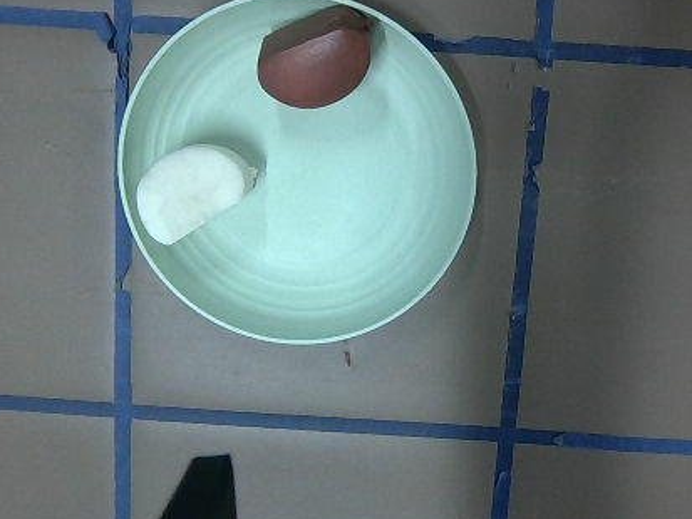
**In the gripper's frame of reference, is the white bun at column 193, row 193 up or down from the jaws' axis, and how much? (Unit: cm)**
3.0 up

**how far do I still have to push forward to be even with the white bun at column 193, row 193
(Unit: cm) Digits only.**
25.6

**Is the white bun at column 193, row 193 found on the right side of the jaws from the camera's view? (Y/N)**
N

